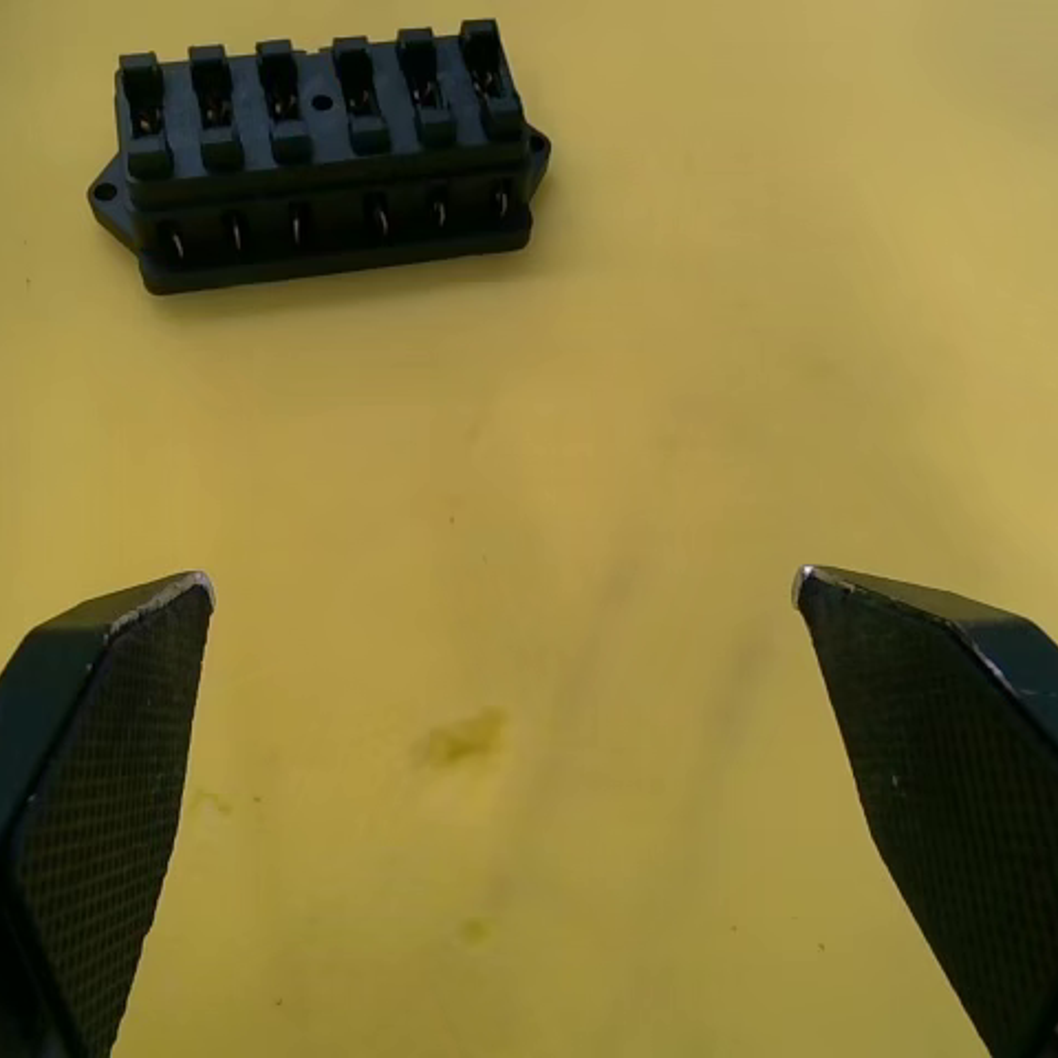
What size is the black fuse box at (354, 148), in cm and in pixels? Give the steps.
Actual size ≈ 10.4 cm
Opposite edges: (96, 180), (529, 127)
Apparent size = √((529 − 96)² + (180 − 127)²) = 436 px
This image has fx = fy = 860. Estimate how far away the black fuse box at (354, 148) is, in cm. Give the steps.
Depth = focal length × actual size / apparent size = 860 × 10.4 / 436 = 20.5 cm
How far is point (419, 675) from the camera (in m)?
0.17
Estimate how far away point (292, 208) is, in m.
0.20
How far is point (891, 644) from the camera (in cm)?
8.4
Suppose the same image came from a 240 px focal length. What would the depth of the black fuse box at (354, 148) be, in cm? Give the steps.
Depth = focal length × actual size / apparent size = 240 × 10.4 / 436 = 5.7 cm
